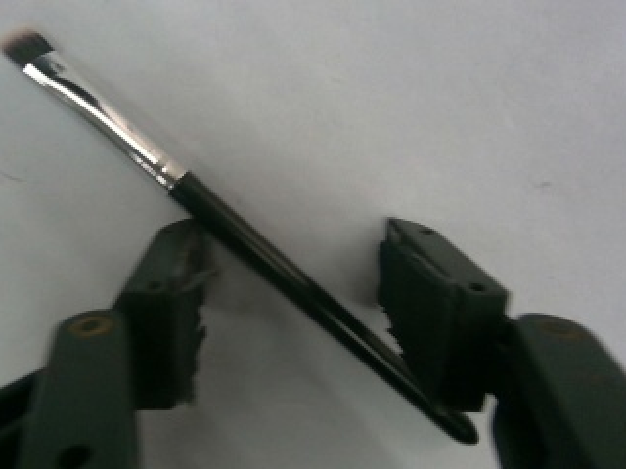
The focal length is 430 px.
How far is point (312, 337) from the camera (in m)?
0.111
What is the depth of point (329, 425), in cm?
11.7
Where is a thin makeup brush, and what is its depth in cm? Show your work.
Location: (231, 229)
Edges: (13, 37), (466, 443)
Size in pixels = √((466 - 13)² + (443 - 37)²) = 608 px
Physical size ≈ 14.6 cm
Depth = focal length · physical size / size in pixels = 430 · 14.6 / 608 = 10.3 cm
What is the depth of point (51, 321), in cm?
11.1
